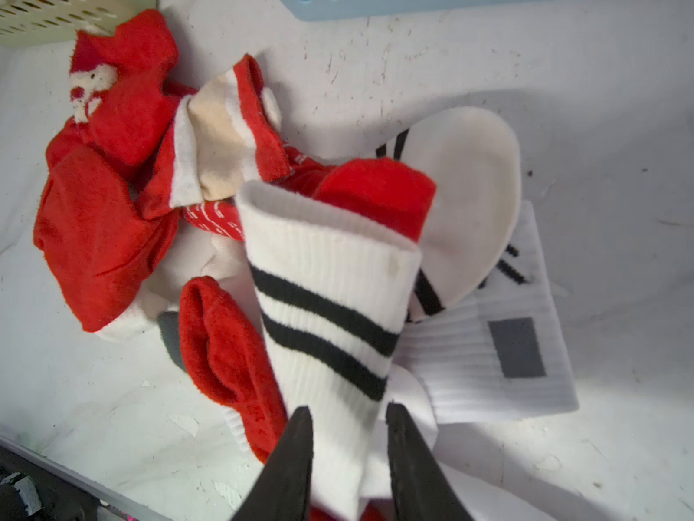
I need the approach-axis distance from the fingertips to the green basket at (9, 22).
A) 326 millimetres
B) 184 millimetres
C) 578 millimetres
B)

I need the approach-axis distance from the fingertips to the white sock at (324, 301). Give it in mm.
14 millimetres

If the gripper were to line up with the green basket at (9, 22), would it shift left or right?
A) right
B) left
B)

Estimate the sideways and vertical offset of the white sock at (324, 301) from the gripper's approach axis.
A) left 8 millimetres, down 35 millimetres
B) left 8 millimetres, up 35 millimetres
B)

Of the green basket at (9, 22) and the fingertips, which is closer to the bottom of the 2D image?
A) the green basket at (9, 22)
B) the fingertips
B)

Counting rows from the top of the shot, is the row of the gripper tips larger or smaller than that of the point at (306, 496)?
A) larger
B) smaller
B)

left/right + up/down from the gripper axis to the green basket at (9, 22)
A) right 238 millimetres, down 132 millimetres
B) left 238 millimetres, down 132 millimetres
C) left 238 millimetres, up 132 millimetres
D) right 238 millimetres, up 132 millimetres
C)

